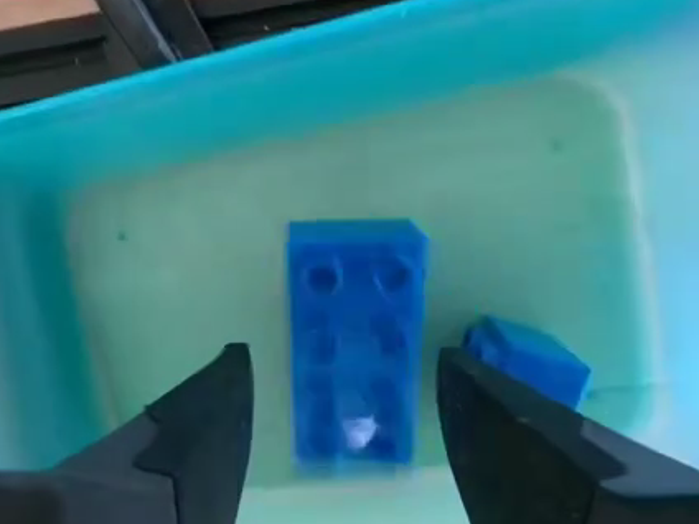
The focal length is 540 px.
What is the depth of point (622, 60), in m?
0.143
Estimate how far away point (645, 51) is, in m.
0.142
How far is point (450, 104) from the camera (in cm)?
15.1
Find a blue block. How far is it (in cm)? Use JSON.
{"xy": [353, 259], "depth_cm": 13.4}
